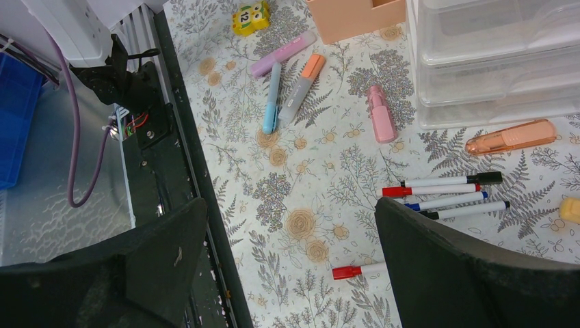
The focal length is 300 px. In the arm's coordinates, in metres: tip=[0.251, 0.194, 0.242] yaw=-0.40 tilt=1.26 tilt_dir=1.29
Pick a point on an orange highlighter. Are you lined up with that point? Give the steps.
Orange highlighter: pixel (312, 67)
Going straight down, the gripper lands at: (364, 248)
Error right in the picture ≈ -0.051 m
Error up in the picture ≈ 0.264 m
Picture right, in the arm's axes = (cos(yaw), sin(yaw)) = (cos(-0.40), sin(-0.40)) = (0.921, -0.389)
Picture up, in the arm's axes = (-sin(yaw), cos(yaw)) = (0.389, 0.921)
Move = error right × picture right + error up × picture up = -0.051 × (0.921, -0.389) + 0.264 × (0.389, 0.921) = (0.056, 0.263) m
Target = tip + move = (0.251, 0.194) + (0.056, 0.263) = (0.307, 0.457) m
Length of the move = √(0.056² + 0.263²) = 0.269 m
Lined up (within 0.02 m)? 0.269 ≥ 0.02, so no
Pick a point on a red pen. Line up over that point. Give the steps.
Red pen: pixel (403, 190)
Going straight down, the gripper lands at: (364, 248)
Error right in the picture ≈ 0.053 m
Error up in the picture ≈ 0.063 m
Picture right, in the arm's axes = (cos(yaw), sin(yaw)) = (cos(-0.40), sin(-0.40)) = (0.921, -0.389)
Picture up, in the arm's axes = (-sin(yaw), cos(yaw)) = (0.389, 0.921)
Move = error right × picture right + error up × picture up = 0.053 × (0.921, -0.389) + 0.063 × (0.389, 0.921) = (0.073, 0.037) m
Target = tip + move = (0.251, 0.194) + (0.073, 0.037) = (0.324, 0.231) m
Length of the move = √(0.073² + 0.037²) = 0.082 m
Already lined up (within 0.02 m)? 0.082 ≥ 0.02, so no
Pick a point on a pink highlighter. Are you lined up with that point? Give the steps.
Pink highlighter: pixel (383, 124)
Going straight down, the gripper lands at: (364, 248)
Error right in the picture ≈ 0.040 m
Error up in the picture ≈ 0.153 m
Picture right, in the arm's axes = (cos(yaw), sin(yaw)) = (cos(-0.40), sin(-0.40)) = (0.921, -0.389)
Picture up, in the arm's axes = (-sin(yaw), cos(yaw)) = (0.389, 0.921)
Move = error right × picture right + error up × picture up = 0.040 × (0.921, -0.389) + 0.153 × (0.389, 0.921) = (0.096, 0.125) m
Target = tip + move = (0.251, 0.194) + (0.096, 0.125) = (0.347, 0.319) m
Length of the move = √(0.096² + 0.125²) = 0.158 m
Lined up (within 0.02 m)? 0.158 ≥ 0.02, so no
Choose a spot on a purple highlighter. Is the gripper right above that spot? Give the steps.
Purple highlighter: pixel (305, 39)
Going straight down, the gripper lands at: (364, 248)
Error right in the picture ≈ -0.063 m
Error up in the picture ≈ 0.328 m
Picture right, in the arm's axes = (cos(yaw), sin(yaw)) = (cos(-0.40), sin(-0.40)) = (0.921, -0.389)
Picture up, in the arm's axes = (-sin(yaw), cos(yaw)) = (0.389, 0.921)
Move = error right × picture right + error up × picture up = -0.063 × (0.921, -0.389) + 0.328 × (0.389, 0.921) = (0.070, 0.327) m
Target = tip + move = (0.251, 0.194) + (0.070, 0.327) = (0.321, 0.521) m
Length of the move = √(0.070² + 0.327²) = 0.334 m
Lined up (within 0.02 m)? 0.334 ≥ 0.02, so no
